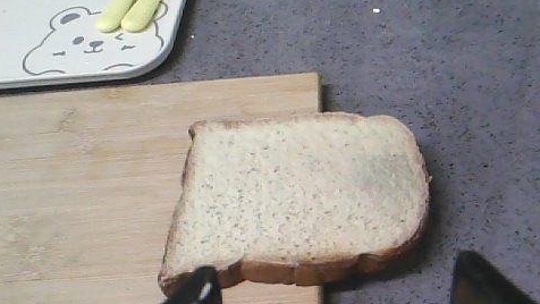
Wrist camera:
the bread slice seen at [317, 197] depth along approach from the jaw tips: 0.17m.
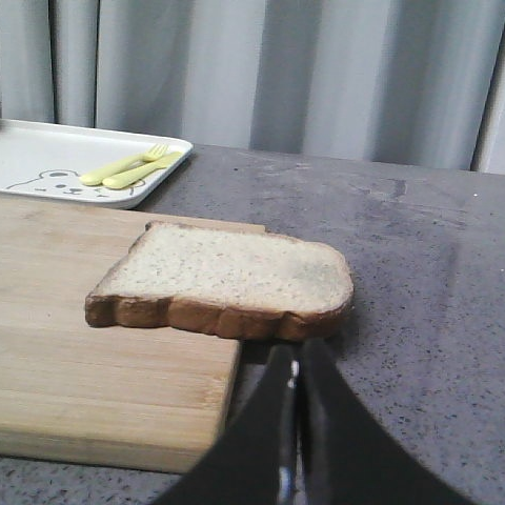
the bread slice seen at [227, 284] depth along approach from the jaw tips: 0.16m.
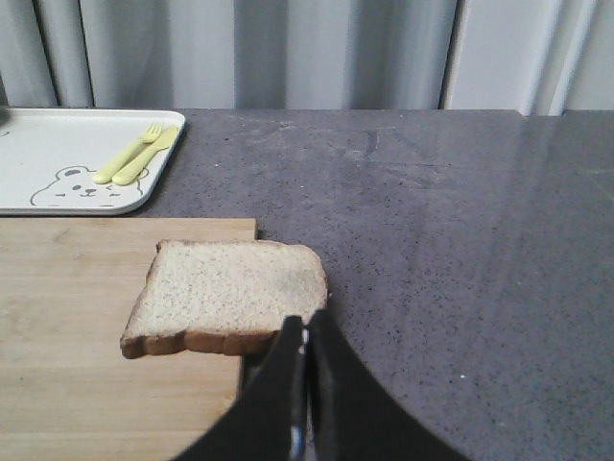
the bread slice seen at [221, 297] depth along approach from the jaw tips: 0.20m.
